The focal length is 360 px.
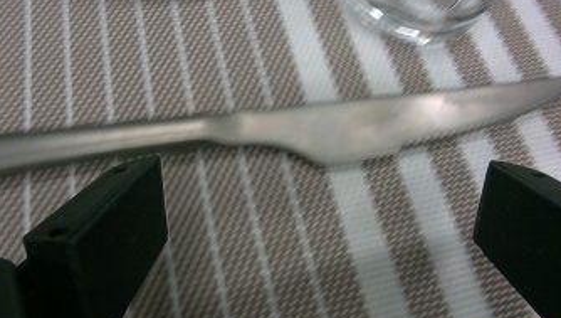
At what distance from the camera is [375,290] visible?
10.1cm

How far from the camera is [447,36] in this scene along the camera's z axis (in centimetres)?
13.5

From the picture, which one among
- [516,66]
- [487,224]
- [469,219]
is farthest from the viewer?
[516,66]

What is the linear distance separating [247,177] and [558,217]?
0.251 feet

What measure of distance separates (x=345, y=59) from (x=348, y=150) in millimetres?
37

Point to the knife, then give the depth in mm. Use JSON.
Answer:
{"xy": [309, 127], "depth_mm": 113}

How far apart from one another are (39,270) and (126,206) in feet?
0.06

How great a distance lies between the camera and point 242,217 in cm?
10.7

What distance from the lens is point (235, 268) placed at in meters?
0.10

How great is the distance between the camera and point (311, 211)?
108 millimetres

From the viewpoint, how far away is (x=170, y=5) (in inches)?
5.27

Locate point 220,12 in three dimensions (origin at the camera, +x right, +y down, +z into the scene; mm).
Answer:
(-22, -53, 134)

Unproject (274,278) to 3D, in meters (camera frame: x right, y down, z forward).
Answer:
(-0.002, 0.033, 0.101)

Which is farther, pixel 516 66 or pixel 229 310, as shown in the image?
pixel 516 66

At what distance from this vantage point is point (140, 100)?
0.12 m

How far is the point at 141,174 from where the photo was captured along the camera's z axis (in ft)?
0.27

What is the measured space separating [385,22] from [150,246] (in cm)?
11.2

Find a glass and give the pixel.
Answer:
(422, 0)

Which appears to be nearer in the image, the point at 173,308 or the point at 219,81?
the point at 173,308
